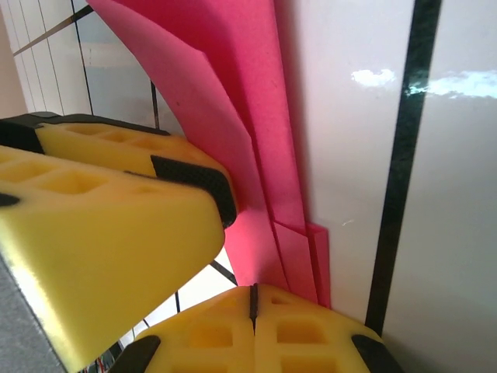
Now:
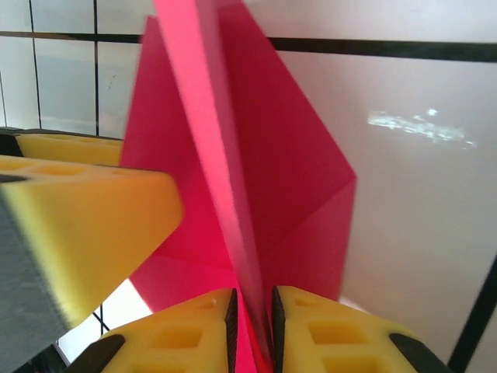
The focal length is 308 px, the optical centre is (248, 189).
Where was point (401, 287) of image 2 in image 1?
[314, 205]
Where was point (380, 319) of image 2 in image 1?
on the gripper
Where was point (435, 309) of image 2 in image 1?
[348, 226]
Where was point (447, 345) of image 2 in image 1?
[366, 270]
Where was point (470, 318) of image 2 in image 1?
[383, 230]
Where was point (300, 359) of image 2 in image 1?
on the gripper
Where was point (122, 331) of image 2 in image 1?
on the gripper
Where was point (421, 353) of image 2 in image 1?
on the gripper
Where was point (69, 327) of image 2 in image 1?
moved
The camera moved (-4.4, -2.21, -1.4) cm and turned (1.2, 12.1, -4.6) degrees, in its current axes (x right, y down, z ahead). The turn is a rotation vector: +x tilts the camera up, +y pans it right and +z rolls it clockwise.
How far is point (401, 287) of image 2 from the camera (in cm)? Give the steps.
Match in image 1: (314, 205)
Lens distortion: small
With the camera's turn undone = (314, 205) rotated by (-1.2, -12.1, 4.6) degrees = (246, 214)
Shift in x = 246 - 401 = -155 px
Pixels from centre = 246 - 248 = -2 px
Depth = (focal length * move right - pixels from centre * move ahead) / shift = (308 * (-4.4) - (-2) * (-1.4)) / (-155) = (-1355.2 - 2.8) / (-155) = -1358 / (-155) = 8.8 cm
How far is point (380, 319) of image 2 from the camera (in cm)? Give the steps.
Match in image 1: it moves with the camera, so can't triangulate
Estimated depth: about 6.9 cm
